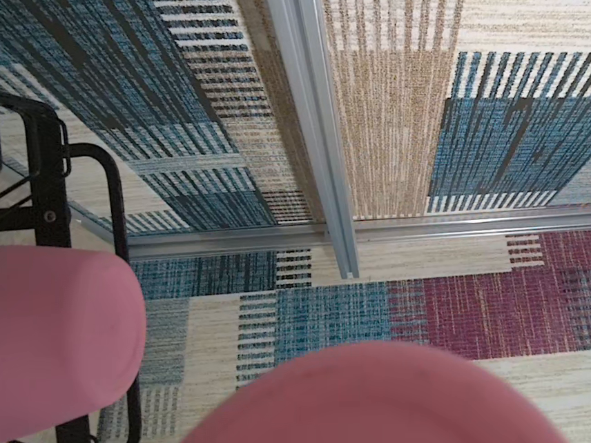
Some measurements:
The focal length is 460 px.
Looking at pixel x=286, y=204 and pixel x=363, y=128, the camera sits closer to pixel x=363, y=128.
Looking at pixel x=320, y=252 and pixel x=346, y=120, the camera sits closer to pixel x=346, y=120.
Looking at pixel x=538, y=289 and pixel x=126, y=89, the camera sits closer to pixel x=126, y=89.
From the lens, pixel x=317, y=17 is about 29.6 centimeters away.
